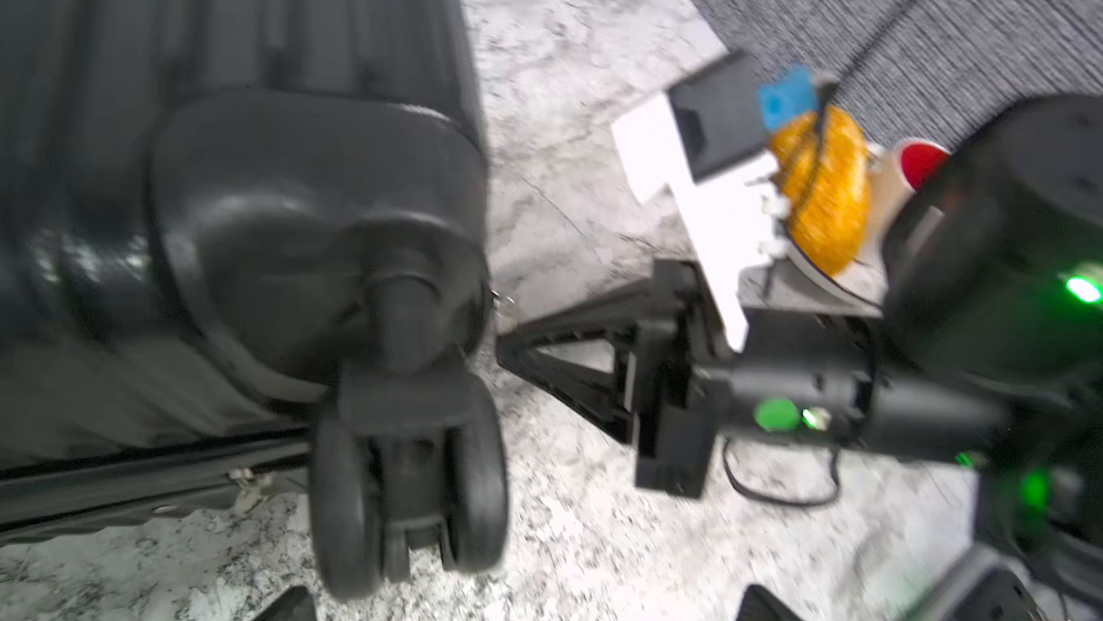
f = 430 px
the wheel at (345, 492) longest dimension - 38 mm
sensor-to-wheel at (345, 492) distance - 91 mm
